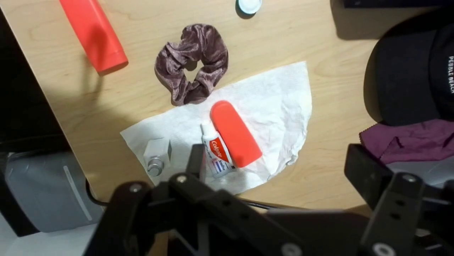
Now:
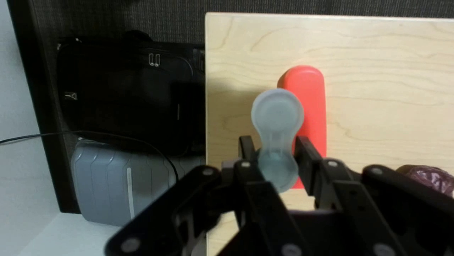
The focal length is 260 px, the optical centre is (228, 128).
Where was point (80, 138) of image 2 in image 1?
[10, 154]
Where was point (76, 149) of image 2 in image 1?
[7, 165]
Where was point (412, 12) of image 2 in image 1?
out of view
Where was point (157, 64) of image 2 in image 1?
hidden
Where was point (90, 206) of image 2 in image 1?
[41, 218]
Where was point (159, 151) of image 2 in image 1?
hidden
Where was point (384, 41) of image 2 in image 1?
out of view
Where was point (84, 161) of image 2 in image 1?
[18, 173]
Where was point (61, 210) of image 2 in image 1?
[17, 235]
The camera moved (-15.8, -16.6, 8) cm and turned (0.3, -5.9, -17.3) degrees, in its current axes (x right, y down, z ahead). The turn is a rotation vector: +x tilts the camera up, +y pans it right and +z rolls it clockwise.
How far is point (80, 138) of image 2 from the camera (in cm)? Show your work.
Match in image 1: (10, 154)
Lens distortion: small
Without the rotation = (10, 154) rotated by (-0.3, 5.9, 17.3) degrees = (54, 96)
Disparity in y = 96 - 138 = -42 px
Pixels from centre = 96 - 128 = -32 px
Depth = (focal length × move down - pixels from centre × move ahead) / disparity = (260 × (-16.6) - (-32) × 8) / (-42) = (-4316 - (-256)) / (-42) = -4060 / (-42) = 96.7 cm
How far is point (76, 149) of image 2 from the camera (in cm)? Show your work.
Match in image 1: (7, 165)
Lens distortion: small
Without the rotation = (7, 165) rotated by (-0.3, 5.9, 17.3) degrees = (48, 105)
Disparity in y = 105 - 149 = -44 px
Pixels from centre = 105 - 128 = -23 px
Depth = (focal length × move down - pixels from centre × move ahead) / disparity = (260 × (-16.6) - (-23) × 8) / (-44) = (-4316 - (-184)) / (-44) = -4132 / (-44) = 93.9 cm
